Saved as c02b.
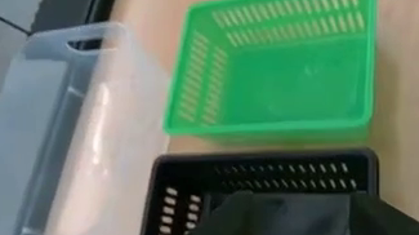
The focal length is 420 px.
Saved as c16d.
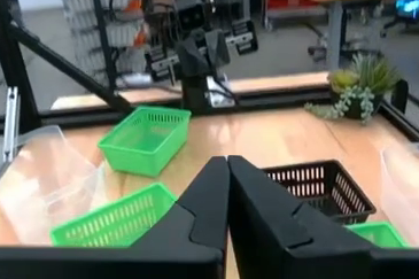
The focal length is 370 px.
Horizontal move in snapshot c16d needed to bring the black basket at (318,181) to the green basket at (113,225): left.
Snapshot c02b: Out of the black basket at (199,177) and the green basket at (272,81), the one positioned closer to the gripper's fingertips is the black basket.
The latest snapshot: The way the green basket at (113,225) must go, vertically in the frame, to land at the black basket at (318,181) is up.
